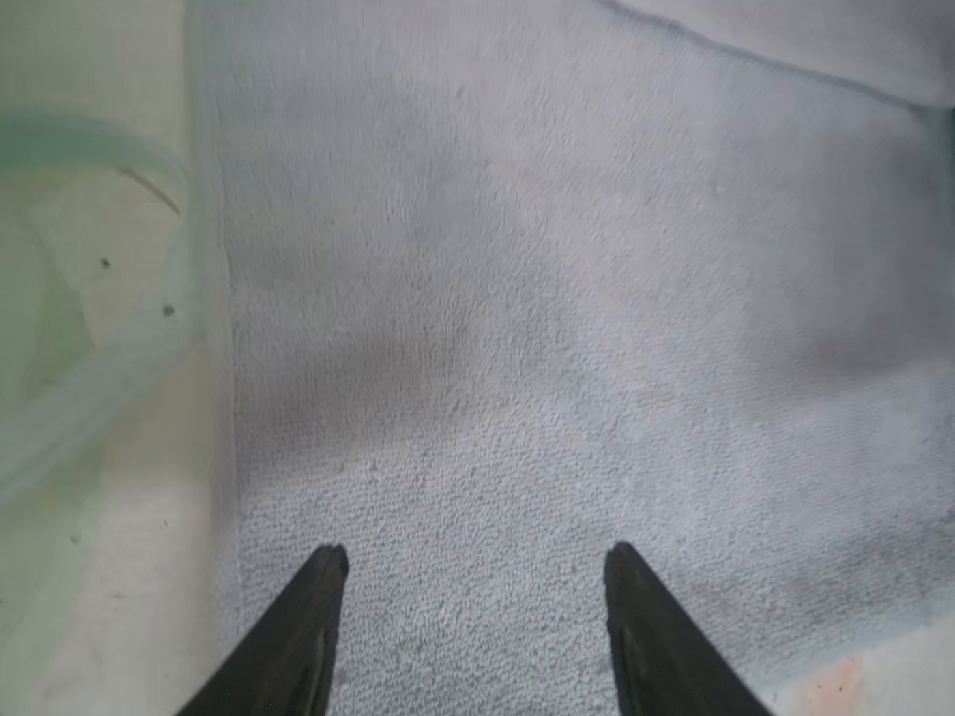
The planar move that aligns the end effector with the grey towel at 546,274 is 2.7 centimeters right and 2.5 centimeters up.
To be level with the grey towel at 546,274, the gripper must still advance 9.3 centimeters.
